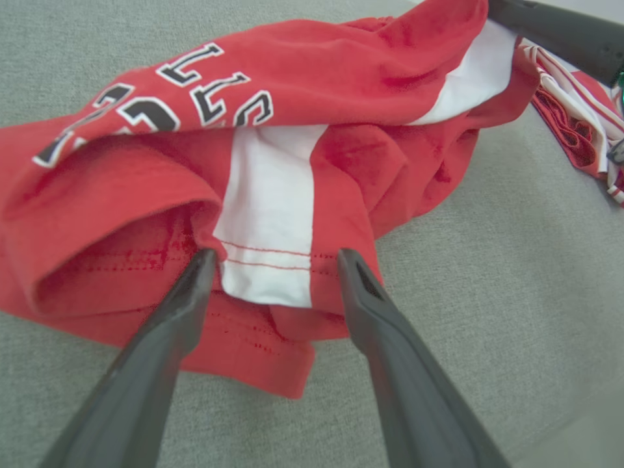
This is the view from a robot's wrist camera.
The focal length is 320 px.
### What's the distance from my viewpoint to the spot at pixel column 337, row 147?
about 12.7 centimetres

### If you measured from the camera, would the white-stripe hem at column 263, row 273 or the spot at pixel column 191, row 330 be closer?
the spot at pixel column 191, row 330

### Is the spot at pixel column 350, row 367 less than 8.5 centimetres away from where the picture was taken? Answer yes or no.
no

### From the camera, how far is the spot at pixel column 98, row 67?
about 13.8 centimetres

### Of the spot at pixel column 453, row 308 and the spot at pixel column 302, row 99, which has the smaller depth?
the spot at pixel column 302, row 99

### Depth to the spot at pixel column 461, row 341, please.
about 17.4 centimetres

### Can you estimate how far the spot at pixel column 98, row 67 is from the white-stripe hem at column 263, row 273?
about 13.5 centimetres

